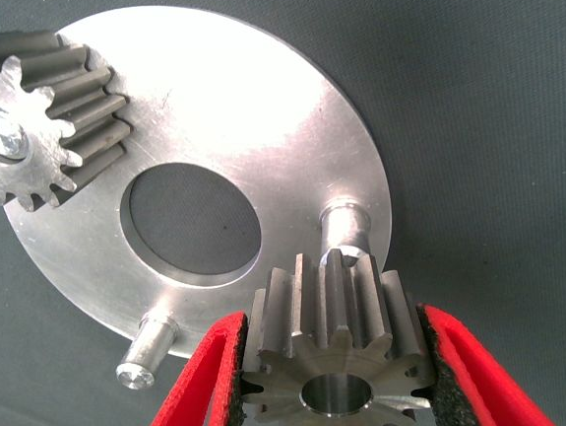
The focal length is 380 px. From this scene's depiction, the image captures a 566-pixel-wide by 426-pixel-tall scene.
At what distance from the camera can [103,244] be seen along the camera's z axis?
14.4 cm

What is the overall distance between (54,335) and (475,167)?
0.671 feet

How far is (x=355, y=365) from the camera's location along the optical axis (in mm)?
74

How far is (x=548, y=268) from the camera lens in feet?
0.439

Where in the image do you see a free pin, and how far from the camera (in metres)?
(345,223), 0.115 metres

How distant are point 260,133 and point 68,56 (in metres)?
0.053

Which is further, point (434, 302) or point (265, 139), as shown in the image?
point (434, 302)

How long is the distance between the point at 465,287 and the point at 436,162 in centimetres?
5.5

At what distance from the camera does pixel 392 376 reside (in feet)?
0.247

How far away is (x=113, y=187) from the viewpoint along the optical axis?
13.0 cm

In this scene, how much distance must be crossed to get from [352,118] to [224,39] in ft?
0.134

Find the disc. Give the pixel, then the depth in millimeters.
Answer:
(256, 124), 114 millimeters

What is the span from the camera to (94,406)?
0.714ft

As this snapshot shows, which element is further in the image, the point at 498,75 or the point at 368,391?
the point at 498,75

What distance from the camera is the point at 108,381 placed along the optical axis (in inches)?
7.98

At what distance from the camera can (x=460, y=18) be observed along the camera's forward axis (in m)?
0.101

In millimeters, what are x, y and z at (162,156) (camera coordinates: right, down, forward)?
(-38, -18, 123)

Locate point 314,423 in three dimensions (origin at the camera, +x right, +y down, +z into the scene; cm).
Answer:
(0.7, 4.8, 8.5)

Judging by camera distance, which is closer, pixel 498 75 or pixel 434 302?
pixel 498 75
